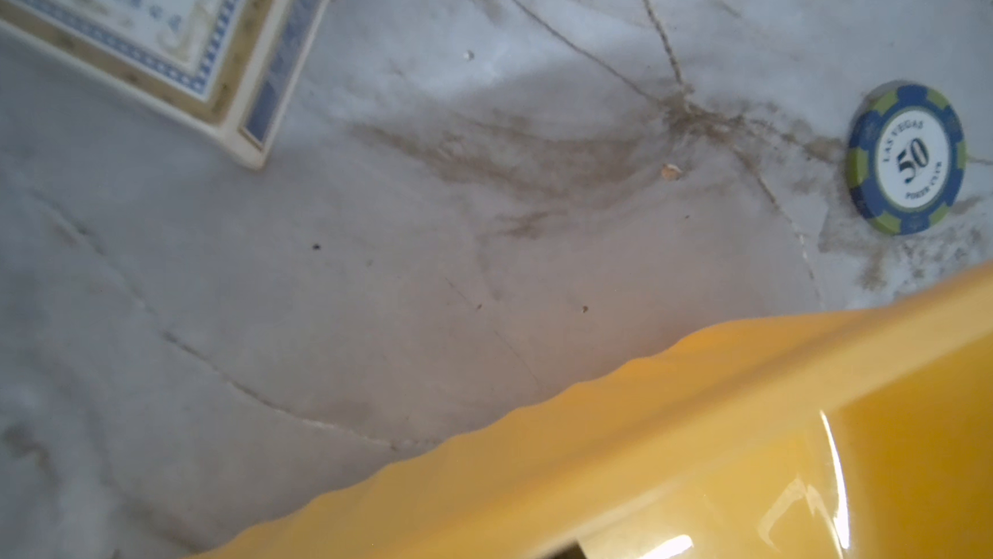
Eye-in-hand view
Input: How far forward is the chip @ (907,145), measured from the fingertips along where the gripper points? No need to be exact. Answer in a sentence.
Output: The gripper's remaining advance to be level with the chip @ (907,145) is 0.06 m.
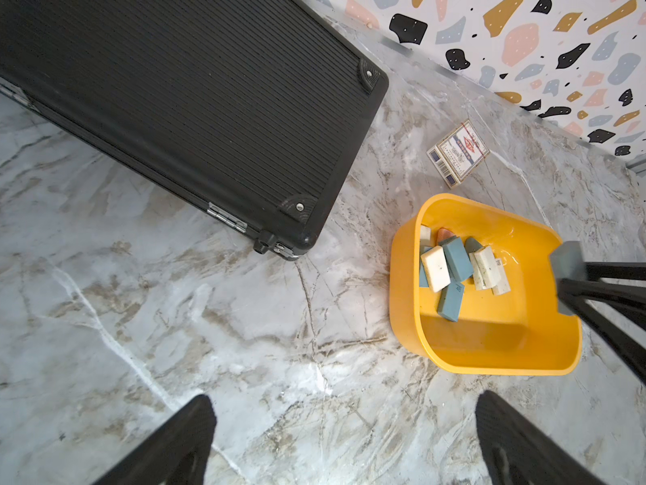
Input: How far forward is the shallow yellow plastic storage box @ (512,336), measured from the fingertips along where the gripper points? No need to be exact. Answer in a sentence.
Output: The gripper's remaining advance to be level with the shallow yellow plastic storage box @ (512,336) is 0.21 m.
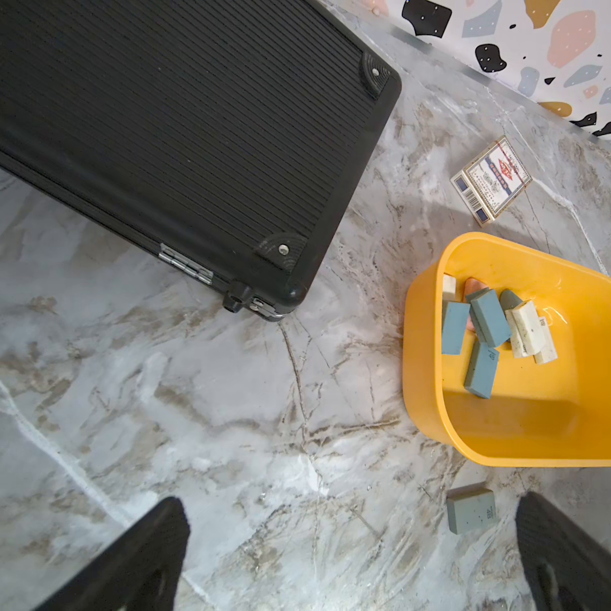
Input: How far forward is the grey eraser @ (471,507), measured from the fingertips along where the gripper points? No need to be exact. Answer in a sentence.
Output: The gripper's remaining advance to be level with the grey eraser @ (471,507) is 0.13 m.
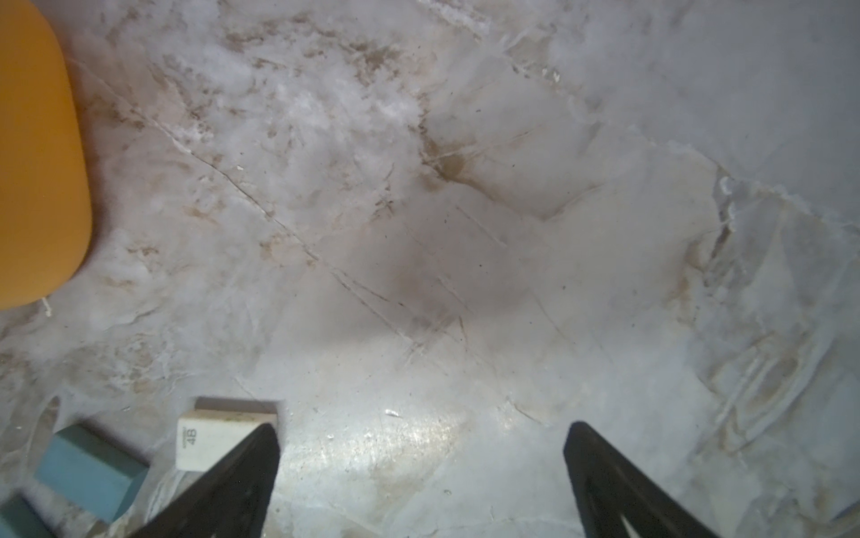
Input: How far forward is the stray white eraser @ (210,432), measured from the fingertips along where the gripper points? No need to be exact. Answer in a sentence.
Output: The gripper's remaining advance to be level with the stray white eraser @ (210,432) is 0.03 m.
